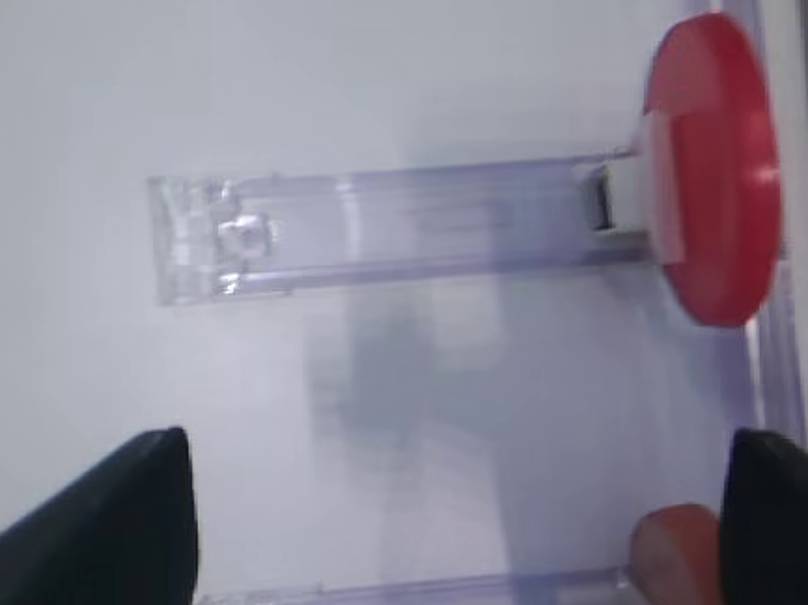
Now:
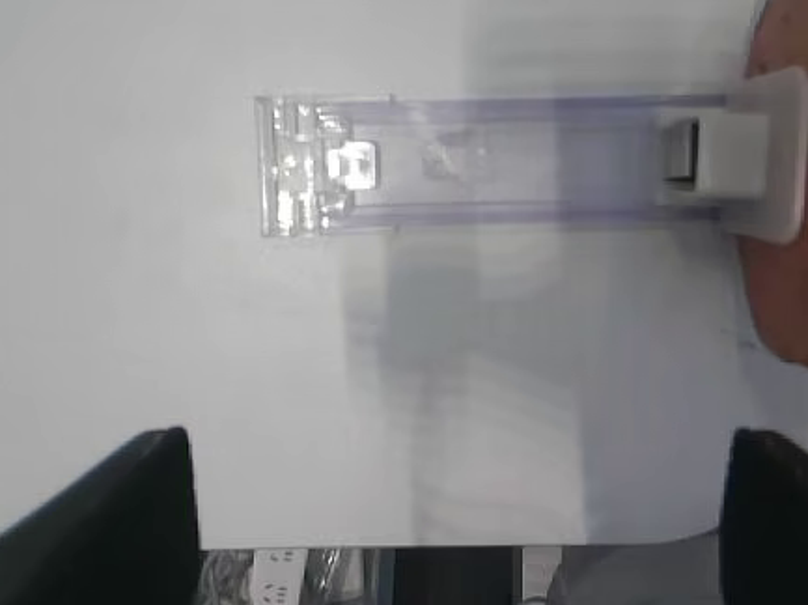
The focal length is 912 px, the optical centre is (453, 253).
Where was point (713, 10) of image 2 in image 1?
[584, 490]
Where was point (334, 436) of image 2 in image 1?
out of view
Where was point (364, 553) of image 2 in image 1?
out of view
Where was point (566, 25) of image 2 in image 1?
[457, 512]
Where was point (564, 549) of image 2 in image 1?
out of view
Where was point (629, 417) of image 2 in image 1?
out of view
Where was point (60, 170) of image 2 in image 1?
out of view
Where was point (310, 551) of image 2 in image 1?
out of view
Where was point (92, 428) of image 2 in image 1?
out of view
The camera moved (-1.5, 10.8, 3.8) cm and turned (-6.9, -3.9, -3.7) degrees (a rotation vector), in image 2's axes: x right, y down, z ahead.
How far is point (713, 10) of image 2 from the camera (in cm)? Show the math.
Match in image 1: (584, 490)
Lens distortion: small
Without the rotation = (584, 490) rotated by (6.9, 3.9, 3.7) degrees = (632, 388)
Shift in y = 388 - 10 = 378 px
Pixels from centre = 388 - 253 = 135 px
Depth = (focal length * move down - pixels from centre * move ahead) / shift = (912 * 10.8 - 135 * 3.8) / 378 = (9849.6 - 513) / 378 = 9336.6 / 378 = 24.7 cm
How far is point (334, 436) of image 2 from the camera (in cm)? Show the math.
Match in image 1: out of view, so can't triangulate
Depth ≈ 26.3 cm
